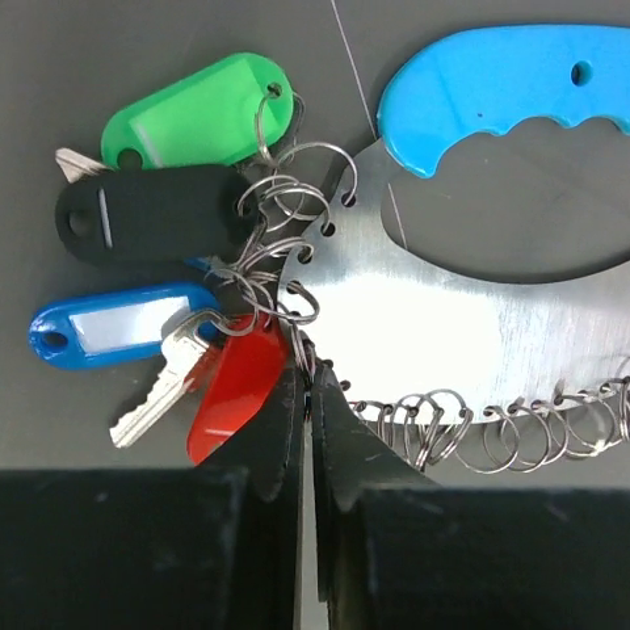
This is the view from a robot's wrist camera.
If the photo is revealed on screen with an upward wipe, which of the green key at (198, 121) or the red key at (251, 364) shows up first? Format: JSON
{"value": "the red key"}
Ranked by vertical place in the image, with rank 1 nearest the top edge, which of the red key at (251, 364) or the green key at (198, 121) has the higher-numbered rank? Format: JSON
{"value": "the red key"}
